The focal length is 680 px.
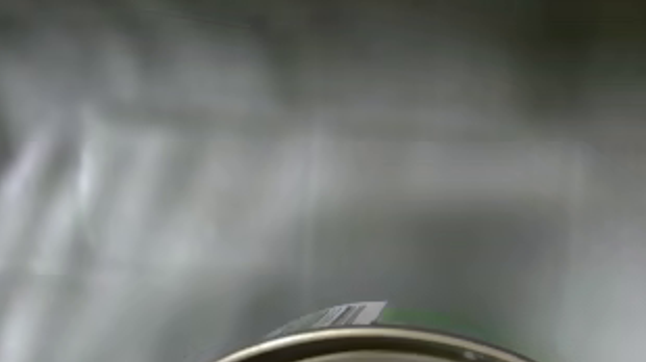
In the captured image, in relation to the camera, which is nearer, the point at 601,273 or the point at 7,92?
the point at 601,273

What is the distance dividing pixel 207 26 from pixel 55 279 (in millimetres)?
49

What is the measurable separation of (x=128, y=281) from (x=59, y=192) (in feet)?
0.062

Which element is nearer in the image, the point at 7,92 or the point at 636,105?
the point at 636,105

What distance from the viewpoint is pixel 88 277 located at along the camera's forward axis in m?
0.115

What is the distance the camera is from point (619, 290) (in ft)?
0.311

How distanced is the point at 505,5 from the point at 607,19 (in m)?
0.014

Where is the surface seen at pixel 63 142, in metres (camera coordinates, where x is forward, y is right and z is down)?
(0.116, -0.042, -0.006)

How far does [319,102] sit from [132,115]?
31 millimetres

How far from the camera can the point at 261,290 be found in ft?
0.353

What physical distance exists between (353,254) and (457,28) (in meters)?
0.037

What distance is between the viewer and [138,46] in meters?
0.111

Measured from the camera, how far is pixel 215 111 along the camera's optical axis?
11.1 cm

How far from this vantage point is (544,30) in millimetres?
96

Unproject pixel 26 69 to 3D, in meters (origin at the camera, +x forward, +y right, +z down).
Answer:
(0.114, -0.047, -0.017)

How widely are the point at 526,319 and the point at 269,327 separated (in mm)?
40

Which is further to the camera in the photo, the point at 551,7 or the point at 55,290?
the point at 55,290

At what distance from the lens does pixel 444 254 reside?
10.1cm

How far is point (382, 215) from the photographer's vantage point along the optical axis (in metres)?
0.104

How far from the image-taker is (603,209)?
96 mm

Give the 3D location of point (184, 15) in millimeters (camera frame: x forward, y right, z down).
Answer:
(105, -20, -24)
